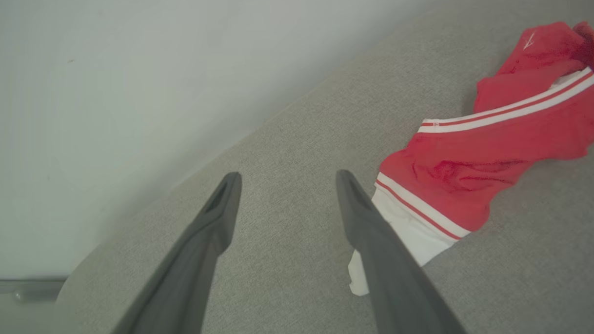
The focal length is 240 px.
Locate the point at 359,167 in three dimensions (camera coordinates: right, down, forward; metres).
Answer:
(0.075, 0.000, 0.287)

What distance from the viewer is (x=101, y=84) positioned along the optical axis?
34.1 centimetres

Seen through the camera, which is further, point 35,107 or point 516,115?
point 35,107

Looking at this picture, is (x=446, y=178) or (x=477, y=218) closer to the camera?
(x=477, y=218)

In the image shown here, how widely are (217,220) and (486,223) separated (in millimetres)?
260

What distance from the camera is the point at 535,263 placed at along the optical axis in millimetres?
205

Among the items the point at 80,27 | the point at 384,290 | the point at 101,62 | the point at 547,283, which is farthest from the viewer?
the point at 101,62

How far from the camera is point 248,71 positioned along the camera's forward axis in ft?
1.476

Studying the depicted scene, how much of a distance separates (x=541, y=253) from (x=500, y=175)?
0.277ft

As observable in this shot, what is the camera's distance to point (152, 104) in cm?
40.5

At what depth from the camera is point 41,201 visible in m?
0.428

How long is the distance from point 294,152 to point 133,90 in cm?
28.0

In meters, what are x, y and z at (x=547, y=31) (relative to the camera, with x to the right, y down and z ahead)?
(0.271, -0.146, 0.232)

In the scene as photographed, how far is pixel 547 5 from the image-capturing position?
32.3 cm

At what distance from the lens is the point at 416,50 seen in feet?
1.151

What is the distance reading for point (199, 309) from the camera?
0.070 meters

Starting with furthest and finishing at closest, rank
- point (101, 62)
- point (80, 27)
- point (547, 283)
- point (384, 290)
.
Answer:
point (101, 62) → point (80, 27) → point (547, 283) → point (384, 290)

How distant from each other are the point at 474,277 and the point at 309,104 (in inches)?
11.30

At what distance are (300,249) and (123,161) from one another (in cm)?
40.5

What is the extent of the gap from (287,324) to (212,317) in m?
0.086

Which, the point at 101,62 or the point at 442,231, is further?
the point at 101,62

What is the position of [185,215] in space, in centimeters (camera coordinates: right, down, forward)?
(-15.6, 6.7, 33.4)

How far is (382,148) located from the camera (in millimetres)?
288
